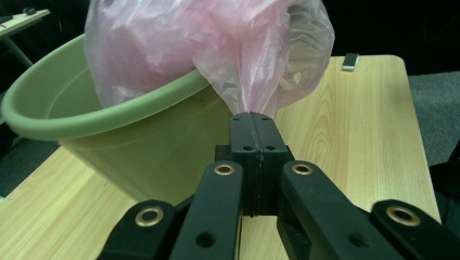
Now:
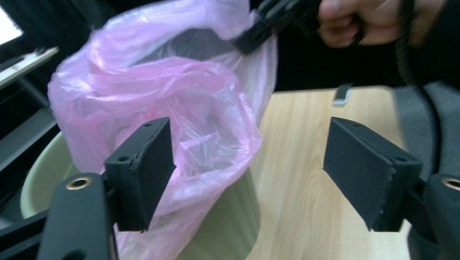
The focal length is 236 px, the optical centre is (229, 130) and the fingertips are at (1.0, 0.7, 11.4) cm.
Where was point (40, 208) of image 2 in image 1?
[30, 114]
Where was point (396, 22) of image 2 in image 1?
out of view
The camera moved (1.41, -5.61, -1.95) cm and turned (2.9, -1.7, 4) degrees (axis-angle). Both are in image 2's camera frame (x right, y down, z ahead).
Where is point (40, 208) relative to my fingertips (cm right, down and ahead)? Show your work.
Match in image 1: (30, 114)
Lens distortion: small
Without the rotation = (30, 114) rotated by (-2.9, 1.7, -4) degrees = (42, 140)
Parallax in y = 140 - 208 = -68 px
Pixels from centre = 140 - 130 = 10 px
Depth = (focal length * move down - pixels from centre * move ahead) / parallax = (236 * (-5.61) - 10 * (-1.95)) / (-68) = (-1323.96 - (-19.5)) / (-68) = -1304.46 / (-68) = 19.2 cm
Right of the camera ~ -15.6 cm
Down from the camera ~ 6.4 cm
From the fingertips = (right, down, depth) - fingertips = (-15.6, 6.4, 19.2) - (1.0, 0.7, 11.4) = (-16.6, 5.7, 7.8) cm
Between the fingers? no
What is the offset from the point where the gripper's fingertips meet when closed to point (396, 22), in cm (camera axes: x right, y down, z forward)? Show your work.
Match in image 1: out of view, so can't triangulate
Depth by eye ~ 23.5 cm
Right of the camera ~ 16.8 cm
Down from the camera ~ -10.9 cm
From the fingertips = (right, down, depth) - fingertips = (16.8, -10.9, 23.5) - (1.0, 0.7, 11.4) = (15.8, -11.6, 12.1) cm
Between the fingers? no
